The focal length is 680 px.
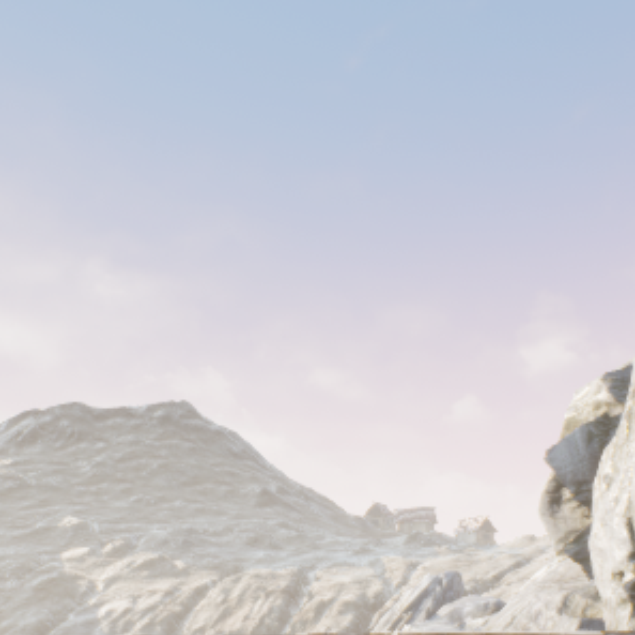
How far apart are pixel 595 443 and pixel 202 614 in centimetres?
3990

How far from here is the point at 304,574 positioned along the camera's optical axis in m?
66.8

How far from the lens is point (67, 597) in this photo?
59169mm

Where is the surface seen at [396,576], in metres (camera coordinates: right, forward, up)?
(7.57, 63.10, -25.26)

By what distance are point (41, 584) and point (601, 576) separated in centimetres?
5519

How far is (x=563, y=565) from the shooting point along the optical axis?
31.3 metres

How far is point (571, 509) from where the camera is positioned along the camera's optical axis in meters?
31.4

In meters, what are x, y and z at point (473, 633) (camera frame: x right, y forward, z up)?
(2.05, 8.52, -4.19)

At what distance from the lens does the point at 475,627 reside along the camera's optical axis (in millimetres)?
32416

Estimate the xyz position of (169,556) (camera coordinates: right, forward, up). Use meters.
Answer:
(-16.83, 72.70, -27.41)

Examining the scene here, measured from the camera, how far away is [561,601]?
27.3 meters

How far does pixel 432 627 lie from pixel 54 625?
122 feet

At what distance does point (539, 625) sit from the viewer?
26.9 m

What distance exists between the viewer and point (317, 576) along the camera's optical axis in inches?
2526

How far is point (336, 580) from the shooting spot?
6104cm
